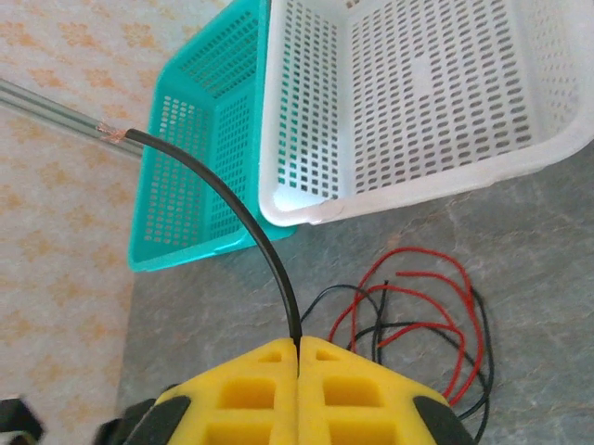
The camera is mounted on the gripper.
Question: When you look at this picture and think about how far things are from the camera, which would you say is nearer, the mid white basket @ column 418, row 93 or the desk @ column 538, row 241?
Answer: The desk

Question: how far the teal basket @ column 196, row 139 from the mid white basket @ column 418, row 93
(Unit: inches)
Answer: 14.9 inches

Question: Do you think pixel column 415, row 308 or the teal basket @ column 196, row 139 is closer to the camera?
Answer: Pixel column 415, row 308

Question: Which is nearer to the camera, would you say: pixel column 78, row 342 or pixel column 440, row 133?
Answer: Pixel column 440, row 133

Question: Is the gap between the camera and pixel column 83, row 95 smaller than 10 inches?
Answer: No

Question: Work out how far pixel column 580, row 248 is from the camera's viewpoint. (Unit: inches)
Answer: 10.3 inches

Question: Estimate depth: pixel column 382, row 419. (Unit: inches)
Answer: 2.3 inches

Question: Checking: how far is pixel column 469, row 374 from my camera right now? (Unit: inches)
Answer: 11.3 inches

